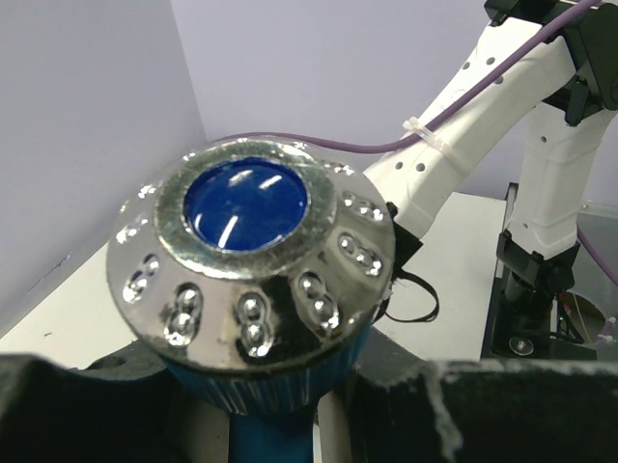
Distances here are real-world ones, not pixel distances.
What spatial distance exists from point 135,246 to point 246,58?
925 millimetres

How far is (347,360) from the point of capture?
6.2 cm

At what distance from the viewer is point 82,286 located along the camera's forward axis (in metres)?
0.714

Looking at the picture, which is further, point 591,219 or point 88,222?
point 88,222

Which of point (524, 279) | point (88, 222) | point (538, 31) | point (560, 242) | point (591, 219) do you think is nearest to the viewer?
point (538, 31)

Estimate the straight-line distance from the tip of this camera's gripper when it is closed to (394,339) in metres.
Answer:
0.492

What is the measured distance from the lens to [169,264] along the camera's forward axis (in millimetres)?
60

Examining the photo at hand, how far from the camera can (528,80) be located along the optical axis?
322 mm

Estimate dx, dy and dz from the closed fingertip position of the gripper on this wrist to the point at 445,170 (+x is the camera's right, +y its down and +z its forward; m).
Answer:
(0.120, -0.067, 0.192)

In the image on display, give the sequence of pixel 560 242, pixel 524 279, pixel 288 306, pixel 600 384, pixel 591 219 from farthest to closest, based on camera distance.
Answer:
pixel 591 219, pixel 524 279, pixel 560 242, pixel 288 306, pixel 600 384

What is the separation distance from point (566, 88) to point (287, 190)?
385 mm

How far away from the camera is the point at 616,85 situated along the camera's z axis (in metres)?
0.337

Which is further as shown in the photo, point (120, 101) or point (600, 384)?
point (120, 101)

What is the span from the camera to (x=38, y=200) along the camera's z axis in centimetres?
69.9

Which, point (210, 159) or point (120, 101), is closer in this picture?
point (210, 159)

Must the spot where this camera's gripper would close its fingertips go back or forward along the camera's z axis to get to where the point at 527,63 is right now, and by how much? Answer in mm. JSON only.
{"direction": "forward", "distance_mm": 166}

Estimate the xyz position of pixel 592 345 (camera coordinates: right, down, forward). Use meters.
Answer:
(0.376, 0.152, 0.564)

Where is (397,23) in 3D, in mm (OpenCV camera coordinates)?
(154, -364, 740)

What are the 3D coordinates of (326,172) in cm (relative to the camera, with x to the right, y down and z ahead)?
(0.3, -1.0, 7.0)

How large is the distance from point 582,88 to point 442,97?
0.115 meters

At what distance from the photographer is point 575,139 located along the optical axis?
396mm

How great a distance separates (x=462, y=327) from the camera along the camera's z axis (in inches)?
23.97

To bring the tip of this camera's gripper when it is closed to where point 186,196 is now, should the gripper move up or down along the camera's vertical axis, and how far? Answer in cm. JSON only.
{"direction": "up", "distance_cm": 2.4}

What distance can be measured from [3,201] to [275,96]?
56.2 cm

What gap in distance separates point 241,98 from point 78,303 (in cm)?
56.6

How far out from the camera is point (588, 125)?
38.7 cm
